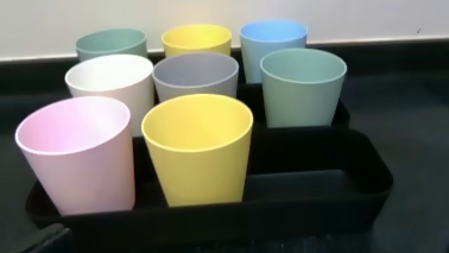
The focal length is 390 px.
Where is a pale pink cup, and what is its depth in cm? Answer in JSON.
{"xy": [75, 133], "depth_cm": 30.0}
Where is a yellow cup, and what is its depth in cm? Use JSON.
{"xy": [196, 125], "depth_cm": 30.4}
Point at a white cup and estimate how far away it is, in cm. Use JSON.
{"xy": [112, 76], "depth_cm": 36.1}
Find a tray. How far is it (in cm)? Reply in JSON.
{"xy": [318, 179], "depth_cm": 34.2}
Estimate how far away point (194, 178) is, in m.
0.254
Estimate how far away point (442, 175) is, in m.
0.345
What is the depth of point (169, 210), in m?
0.259
